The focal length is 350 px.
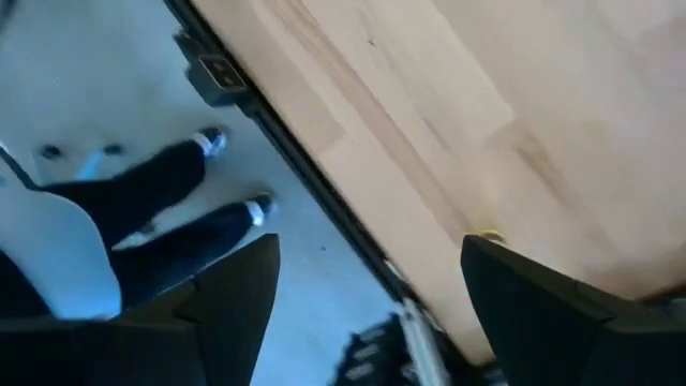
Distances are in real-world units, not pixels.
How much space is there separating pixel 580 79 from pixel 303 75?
259 millimetres

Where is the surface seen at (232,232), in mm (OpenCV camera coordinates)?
(-379, 146, 1210)

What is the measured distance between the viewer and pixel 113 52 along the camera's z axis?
1435mm

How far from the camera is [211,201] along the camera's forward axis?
4.868 feet

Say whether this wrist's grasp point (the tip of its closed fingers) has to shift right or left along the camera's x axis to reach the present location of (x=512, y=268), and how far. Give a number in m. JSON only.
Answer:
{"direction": "right", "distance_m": 0.029}

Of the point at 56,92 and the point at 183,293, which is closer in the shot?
the point at 183,293

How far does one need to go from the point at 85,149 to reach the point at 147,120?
42.1 cm

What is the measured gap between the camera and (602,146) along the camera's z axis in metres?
0.306

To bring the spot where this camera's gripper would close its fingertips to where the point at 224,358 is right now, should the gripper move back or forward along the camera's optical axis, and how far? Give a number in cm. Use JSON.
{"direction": "back", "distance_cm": 4.0}

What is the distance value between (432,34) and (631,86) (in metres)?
0.172

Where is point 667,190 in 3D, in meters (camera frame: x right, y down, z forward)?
(0.283, 0.000, 0.299)

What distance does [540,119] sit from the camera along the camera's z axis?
1.033 ft

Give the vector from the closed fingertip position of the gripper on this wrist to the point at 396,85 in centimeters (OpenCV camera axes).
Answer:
(4.4, -12.3, 23.6)

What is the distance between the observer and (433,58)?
329mm

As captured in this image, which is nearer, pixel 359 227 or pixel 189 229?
pixel 359 227

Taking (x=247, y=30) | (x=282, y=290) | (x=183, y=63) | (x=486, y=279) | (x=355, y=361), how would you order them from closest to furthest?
(x=486, y=279) < (x=247, y=30) < (x=355, y=361) < (x=183, y=63) < (x=282, y=290)

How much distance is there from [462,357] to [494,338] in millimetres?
361

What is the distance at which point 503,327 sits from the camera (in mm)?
83

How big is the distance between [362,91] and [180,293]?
31.8cm

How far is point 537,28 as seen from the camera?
298mm

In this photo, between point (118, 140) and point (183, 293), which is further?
point (118, 140)

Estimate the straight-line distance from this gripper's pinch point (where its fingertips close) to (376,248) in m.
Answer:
0.298

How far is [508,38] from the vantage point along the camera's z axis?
12.06 inches

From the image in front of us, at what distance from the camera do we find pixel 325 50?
1.173 ft

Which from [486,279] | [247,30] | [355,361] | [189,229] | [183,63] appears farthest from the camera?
[183,63]

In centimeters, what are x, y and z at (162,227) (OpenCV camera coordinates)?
(-83.3, 17.6, 161.3)

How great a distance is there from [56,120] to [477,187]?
1989 mm
